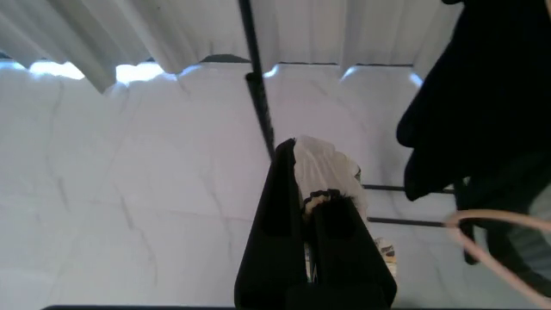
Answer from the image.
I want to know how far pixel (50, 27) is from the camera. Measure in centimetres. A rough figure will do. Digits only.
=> 154
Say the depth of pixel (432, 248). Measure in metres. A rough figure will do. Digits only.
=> 1.06
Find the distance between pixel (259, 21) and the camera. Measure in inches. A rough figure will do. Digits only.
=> 52
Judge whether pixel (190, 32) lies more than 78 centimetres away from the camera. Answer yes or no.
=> yes
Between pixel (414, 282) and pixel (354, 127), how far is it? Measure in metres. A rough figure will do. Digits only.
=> 0.71
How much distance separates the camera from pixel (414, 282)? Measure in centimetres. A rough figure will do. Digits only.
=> 102
